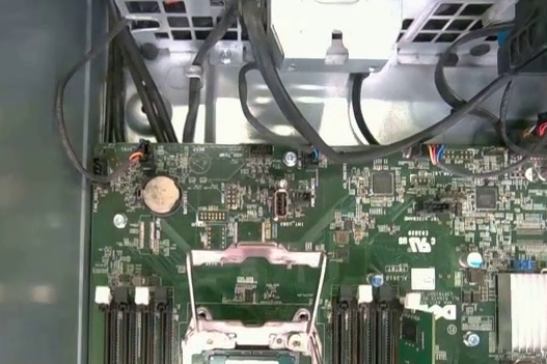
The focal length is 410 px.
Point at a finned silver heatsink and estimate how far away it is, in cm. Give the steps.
Position in the image: (535, 306)
Edges: (535, 274), (535, 353)
Size in pixels = 353 - 274 = 79 px
Real size: about 4.2 cm
Depth = focal length * real size / size in pixels = 410 * 4.2 / 79 = 21.8 cm
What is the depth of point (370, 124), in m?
0.24
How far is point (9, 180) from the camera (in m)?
0.15
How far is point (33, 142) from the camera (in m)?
0.17
